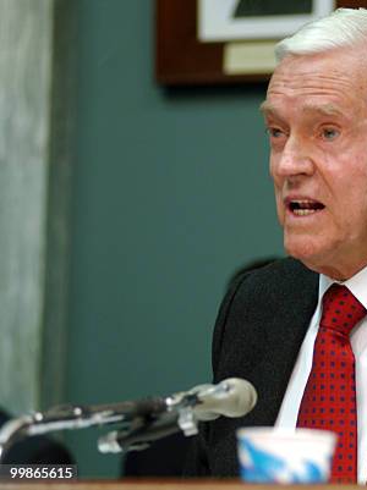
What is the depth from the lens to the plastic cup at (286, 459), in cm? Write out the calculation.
Edges: (237, 453), (333, 453)
True span parallel to the image plane ≈ 10.1 cm
Apparent span = 333 - 237 = 96 px
Focal length ≈ 2780 px
Depth = focal length * true span / apparent span = 2780 * 10.1 / 96 = 292.5 cm
